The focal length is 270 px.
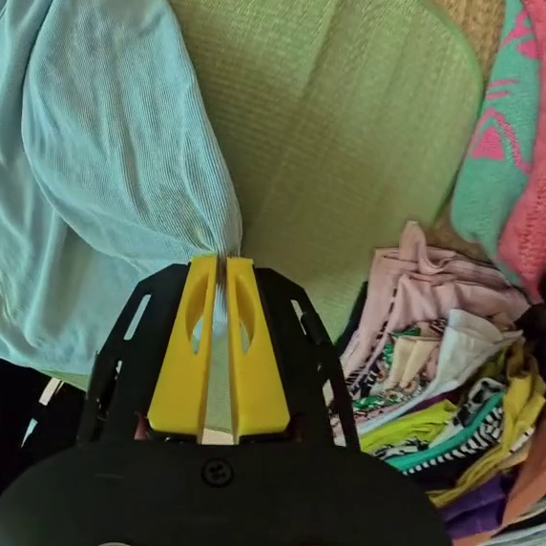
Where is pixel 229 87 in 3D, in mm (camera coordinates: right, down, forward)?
(-32, -162, 200)

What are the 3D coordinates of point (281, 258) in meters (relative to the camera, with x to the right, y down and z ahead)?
(0.009, -0.016, 0.290)

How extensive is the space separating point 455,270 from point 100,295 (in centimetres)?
45.2

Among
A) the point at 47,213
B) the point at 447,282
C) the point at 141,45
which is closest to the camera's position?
the point at 141,45

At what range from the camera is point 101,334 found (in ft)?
1.02

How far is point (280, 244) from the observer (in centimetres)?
28.2

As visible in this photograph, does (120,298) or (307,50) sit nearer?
(307,50)

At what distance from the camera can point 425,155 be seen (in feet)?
0.81

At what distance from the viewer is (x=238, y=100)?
0.679 ft

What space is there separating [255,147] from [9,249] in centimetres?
33.6

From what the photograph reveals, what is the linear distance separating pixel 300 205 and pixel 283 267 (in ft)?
0.23

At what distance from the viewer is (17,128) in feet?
0.57

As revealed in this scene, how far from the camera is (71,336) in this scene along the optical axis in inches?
12.13

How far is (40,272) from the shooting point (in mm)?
251

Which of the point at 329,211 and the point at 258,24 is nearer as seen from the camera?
the point at 258,24

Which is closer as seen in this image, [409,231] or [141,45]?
[141,45]

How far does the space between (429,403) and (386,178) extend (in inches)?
9.79

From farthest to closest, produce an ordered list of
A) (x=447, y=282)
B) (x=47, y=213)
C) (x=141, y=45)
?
(x=447, y=282)
(x=47, y=213)
(x=141, y=45)

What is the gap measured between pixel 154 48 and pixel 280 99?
116 mm

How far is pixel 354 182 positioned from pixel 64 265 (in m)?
0.34

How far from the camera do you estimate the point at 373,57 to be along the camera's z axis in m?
0.19

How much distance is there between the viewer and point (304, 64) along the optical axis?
194 millimetres

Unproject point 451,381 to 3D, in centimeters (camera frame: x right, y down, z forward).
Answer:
(21.0, 12.2, 26.6)
